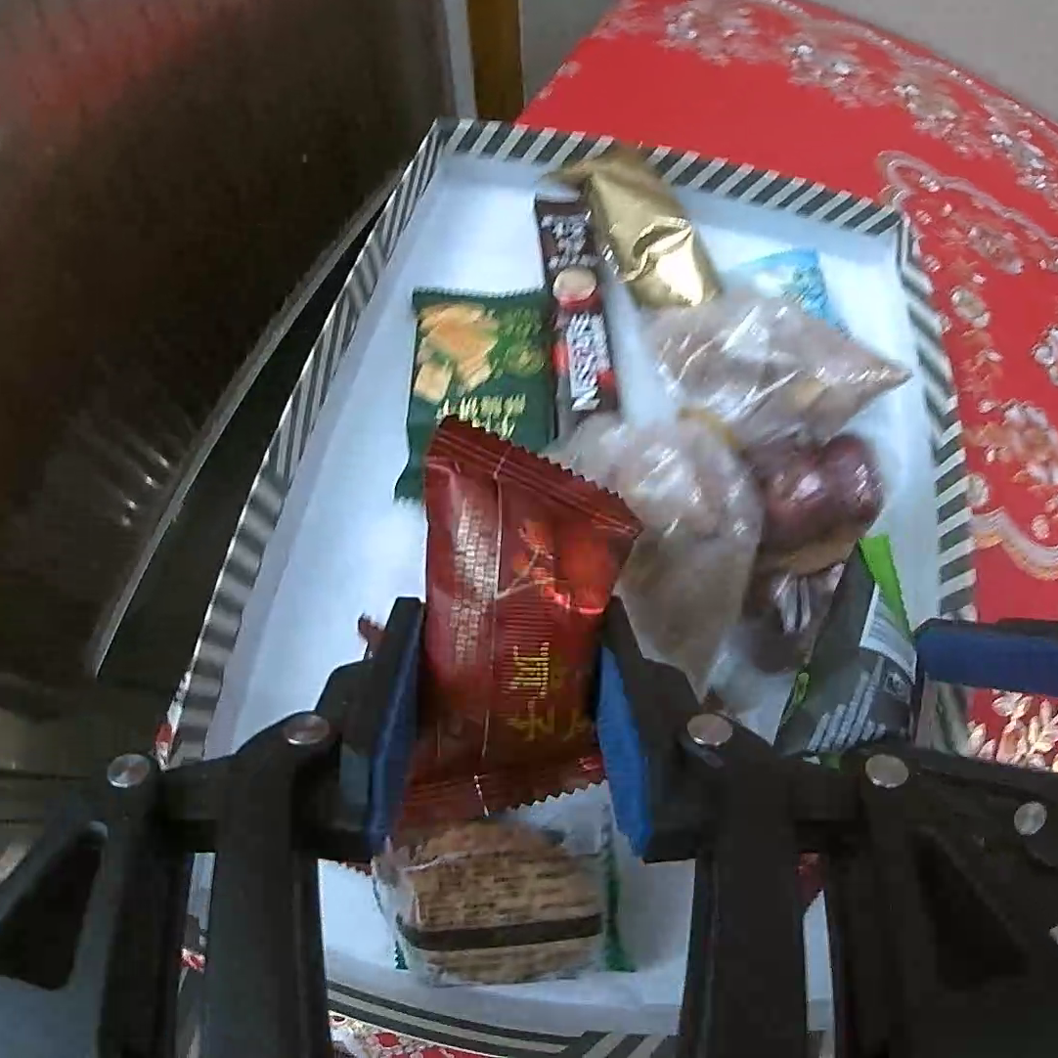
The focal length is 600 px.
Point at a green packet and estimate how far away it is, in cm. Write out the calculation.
Position in the image: (483, 349)
Edges: (410, 393), (554, 396)
Apparent span = √((554 − 410)² + (396 − 393)²) = 144 px
Real span ≈ 5.0 cm
Depth = focal length × real span ÷ apparent span = 600 × 5.0 ÷ 144 = 20.8 cm
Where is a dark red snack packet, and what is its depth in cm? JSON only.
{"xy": [526, 548], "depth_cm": 10.4}
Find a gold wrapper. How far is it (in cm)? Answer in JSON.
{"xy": [657, 252], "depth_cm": 20.0}
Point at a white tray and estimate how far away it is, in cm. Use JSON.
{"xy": [326, 548], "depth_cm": 19.2}
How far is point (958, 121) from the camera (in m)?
0.33
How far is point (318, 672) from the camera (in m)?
0.17
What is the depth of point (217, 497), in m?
0.47
